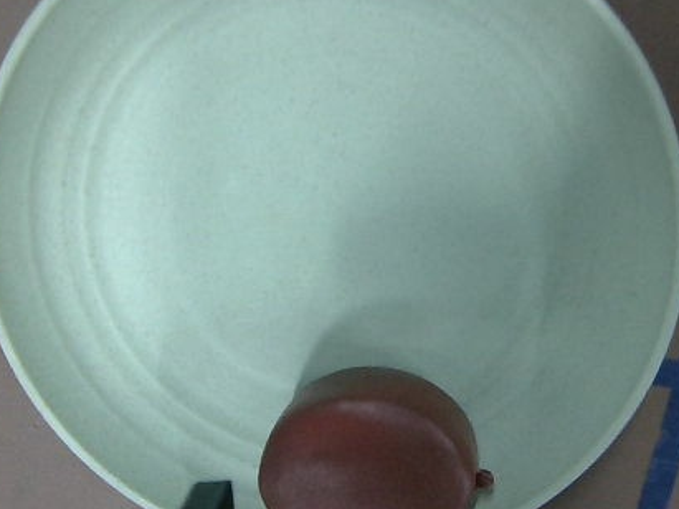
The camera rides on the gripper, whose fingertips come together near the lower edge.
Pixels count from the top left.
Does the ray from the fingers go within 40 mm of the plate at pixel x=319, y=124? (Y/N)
N
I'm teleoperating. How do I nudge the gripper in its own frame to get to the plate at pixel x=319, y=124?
37 mm to the left, then 79 mm up, then 76 mm forward
